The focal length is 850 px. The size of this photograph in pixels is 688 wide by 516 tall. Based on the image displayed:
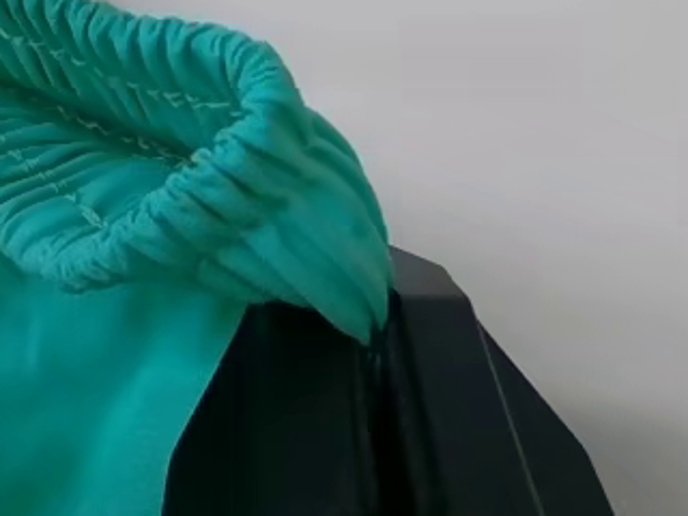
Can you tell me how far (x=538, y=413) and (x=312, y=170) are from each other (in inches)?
1.00

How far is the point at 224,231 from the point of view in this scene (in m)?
0.07

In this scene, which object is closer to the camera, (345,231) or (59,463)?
(345,231)

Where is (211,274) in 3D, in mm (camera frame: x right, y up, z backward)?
(-11, -1, -69)

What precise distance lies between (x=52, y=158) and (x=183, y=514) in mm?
38

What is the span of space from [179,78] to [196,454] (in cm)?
3.6

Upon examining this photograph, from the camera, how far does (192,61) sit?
0.08 m

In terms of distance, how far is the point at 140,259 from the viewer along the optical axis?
68 millimetres

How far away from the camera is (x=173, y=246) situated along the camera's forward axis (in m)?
0.07

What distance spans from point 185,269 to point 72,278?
10 millimetres

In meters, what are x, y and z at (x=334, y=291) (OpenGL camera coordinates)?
(-0.001, -0.003, -0.069)

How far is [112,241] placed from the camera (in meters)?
0.07

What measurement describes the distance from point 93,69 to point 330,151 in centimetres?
2.9

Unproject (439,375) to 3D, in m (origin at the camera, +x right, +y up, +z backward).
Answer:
(0.007, -0.009, -0.066)

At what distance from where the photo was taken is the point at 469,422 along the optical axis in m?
0.07

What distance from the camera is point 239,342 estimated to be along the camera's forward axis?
2.63 inches

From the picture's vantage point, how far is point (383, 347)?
0.07 m

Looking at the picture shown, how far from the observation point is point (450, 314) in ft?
0.23
